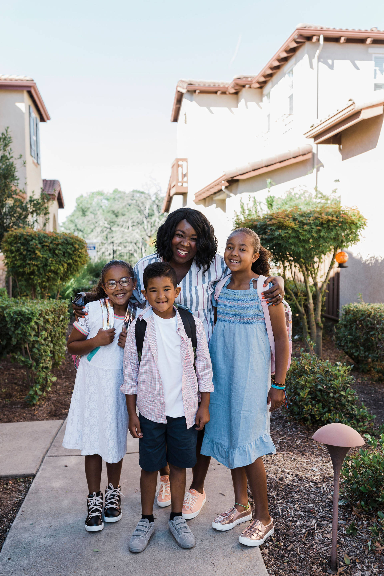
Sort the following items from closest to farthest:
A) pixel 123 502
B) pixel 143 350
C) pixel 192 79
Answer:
1. pixel 143 350
2. pixel 123 502
3. pixel 192 79

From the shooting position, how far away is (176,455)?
2.46 m

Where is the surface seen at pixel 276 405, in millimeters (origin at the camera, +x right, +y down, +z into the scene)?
(478, 660, 2459)

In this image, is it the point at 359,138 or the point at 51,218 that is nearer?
the point at 359,138

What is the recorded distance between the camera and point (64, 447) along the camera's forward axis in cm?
309

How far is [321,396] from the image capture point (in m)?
3.89

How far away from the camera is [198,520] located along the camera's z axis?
265cm

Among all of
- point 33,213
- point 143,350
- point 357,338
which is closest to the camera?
point 143,350

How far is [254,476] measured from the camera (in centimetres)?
247

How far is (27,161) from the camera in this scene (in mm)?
13945

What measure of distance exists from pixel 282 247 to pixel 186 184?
12451 millimetres

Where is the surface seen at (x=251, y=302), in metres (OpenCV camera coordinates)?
(0.34, 0.08, 2.49)

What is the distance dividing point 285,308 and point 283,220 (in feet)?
11.4

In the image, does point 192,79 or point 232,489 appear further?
point 192,79

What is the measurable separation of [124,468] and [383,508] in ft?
6.07

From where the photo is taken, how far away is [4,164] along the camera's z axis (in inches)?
309

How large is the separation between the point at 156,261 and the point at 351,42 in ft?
33.9

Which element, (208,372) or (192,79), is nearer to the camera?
(208,372)

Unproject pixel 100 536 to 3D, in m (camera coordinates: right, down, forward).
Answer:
(-0.52, 1.42, 2.49)

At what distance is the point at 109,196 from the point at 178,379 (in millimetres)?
52801

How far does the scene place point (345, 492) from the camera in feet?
8.85

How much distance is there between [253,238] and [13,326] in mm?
2923

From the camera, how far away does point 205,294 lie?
267 cm
